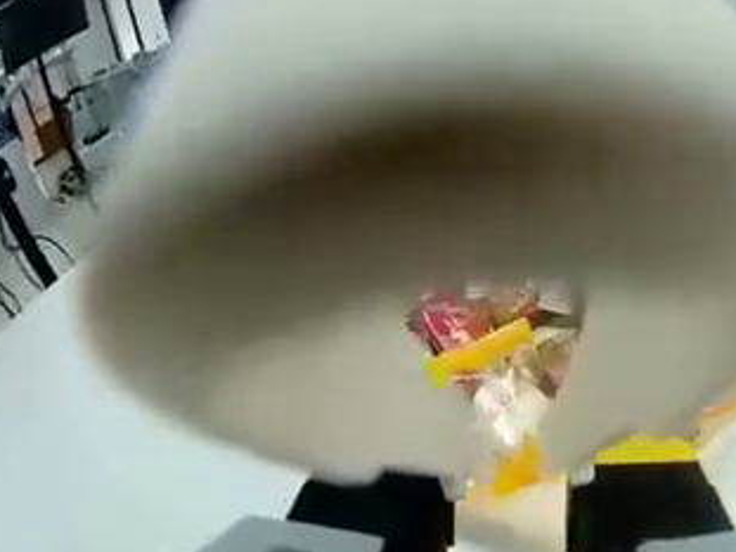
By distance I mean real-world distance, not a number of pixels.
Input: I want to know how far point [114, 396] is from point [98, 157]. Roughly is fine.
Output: From point [114, 396] to point [98, 157] it is 4201 mm.
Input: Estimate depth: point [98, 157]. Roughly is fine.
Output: Point [98, 157] lies at roughly 3793 mm from the camera.
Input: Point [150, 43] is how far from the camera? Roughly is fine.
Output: Point [150, 43] is at a depth of 5012 mm.
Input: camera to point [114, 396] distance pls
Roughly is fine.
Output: The scene depth at point [114, 396] is 342 mm.
